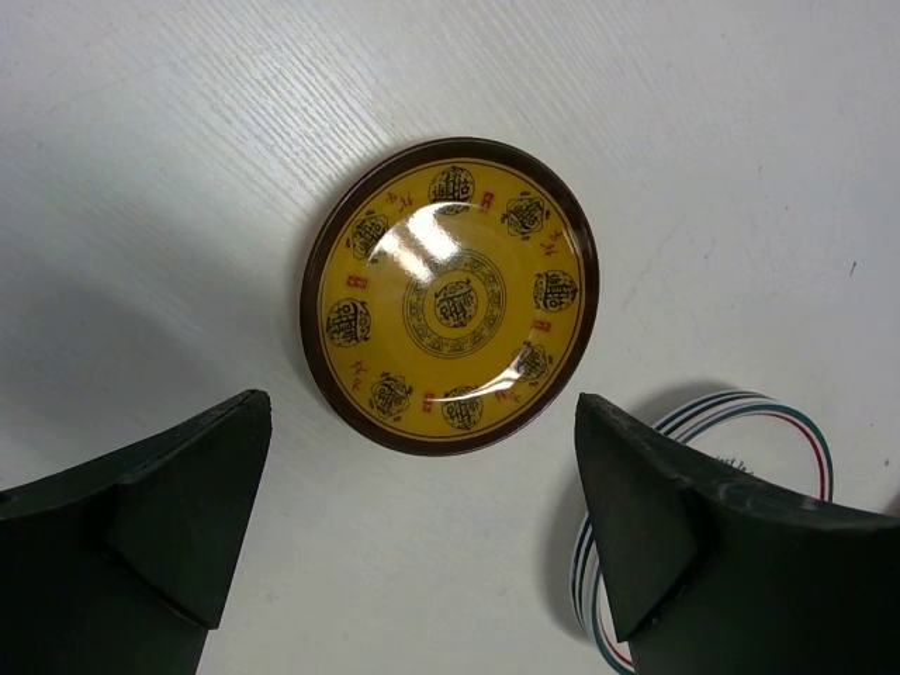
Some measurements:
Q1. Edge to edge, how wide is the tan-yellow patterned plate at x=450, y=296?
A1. 149 millimeters.

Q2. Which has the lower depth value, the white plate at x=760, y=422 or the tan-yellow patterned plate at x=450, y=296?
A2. The tan-yellow patterned plate.

